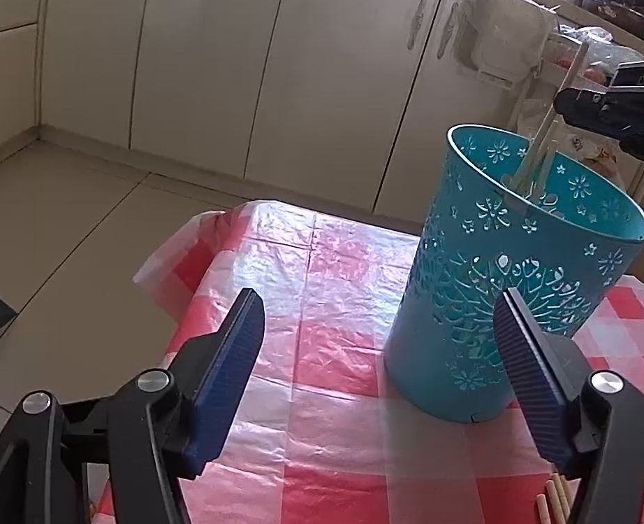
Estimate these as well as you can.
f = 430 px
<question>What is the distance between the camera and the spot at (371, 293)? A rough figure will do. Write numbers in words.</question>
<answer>Fourteen inches.</answer>
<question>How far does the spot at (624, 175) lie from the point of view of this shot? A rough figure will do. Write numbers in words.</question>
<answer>Thirty-seven inches.</answer>
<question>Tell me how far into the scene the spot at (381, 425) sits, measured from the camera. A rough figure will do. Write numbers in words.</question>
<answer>Ten inches.</answer>
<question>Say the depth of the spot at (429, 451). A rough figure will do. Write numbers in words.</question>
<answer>Nine inches.</answer>
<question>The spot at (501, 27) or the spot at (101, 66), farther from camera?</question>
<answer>The spot at (101, 66).</answer>
